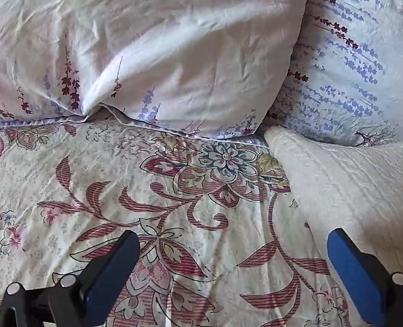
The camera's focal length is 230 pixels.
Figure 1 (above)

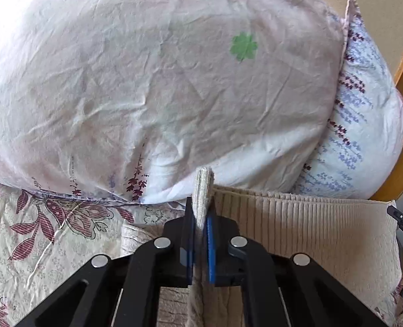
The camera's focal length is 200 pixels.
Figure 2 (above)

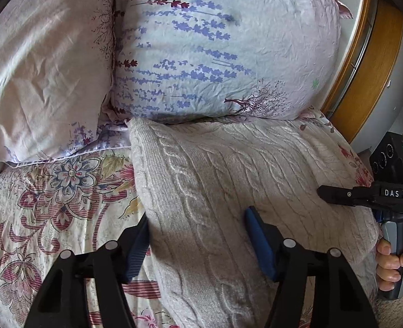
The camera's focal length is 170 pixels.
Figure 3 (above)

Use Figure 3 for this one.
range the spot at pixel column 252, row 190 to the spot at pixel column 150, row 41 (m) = 0.187
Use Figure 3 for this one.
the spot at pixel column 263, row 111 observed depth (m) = 0.269
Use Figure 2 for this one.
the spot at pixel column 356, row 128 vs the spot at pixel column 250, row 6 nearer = spot at pixel column 250, row 6
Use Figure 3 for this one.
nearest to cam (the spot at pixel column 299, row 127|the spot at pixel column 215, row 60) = spot at pixel column 215, row 60
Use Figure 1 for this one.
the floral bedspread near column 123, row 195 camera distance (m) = 0.183
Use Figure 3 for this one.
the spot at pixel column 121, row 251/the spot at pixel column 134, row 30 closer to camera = spot at pixel column 121, row 251
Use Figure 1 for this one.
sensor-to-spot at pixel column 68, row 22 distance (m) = 0.145
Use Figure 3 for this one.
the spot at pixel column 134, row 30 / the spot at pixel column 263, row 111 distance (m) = 0.233
